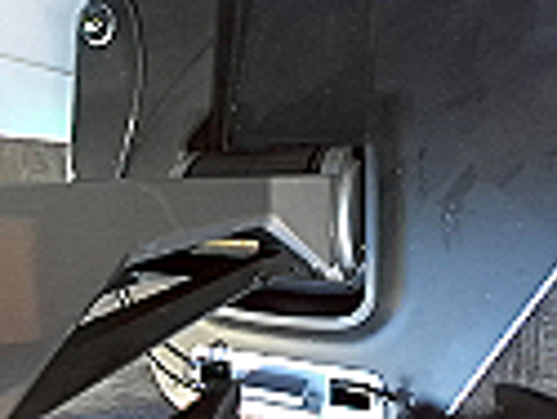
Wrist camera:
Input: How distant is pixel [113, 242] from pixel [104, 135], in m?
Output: Around 0.452 m.
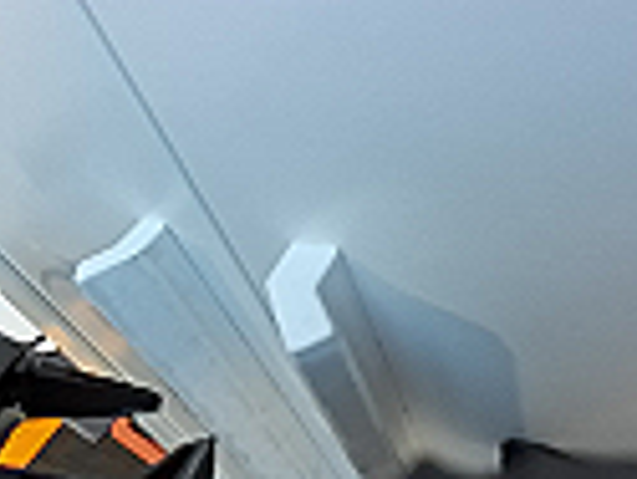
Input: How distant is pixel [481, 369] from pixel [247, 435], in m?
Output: Around 0.114 m.
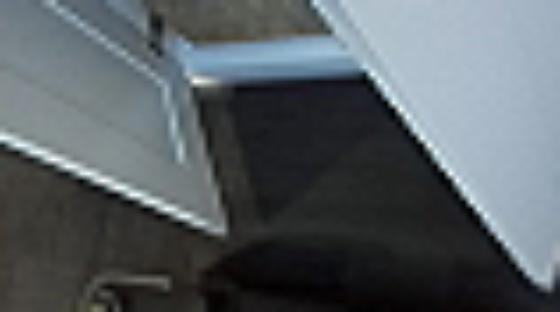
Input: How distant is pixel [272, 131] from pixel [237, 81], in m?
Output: Around 0.149 m.
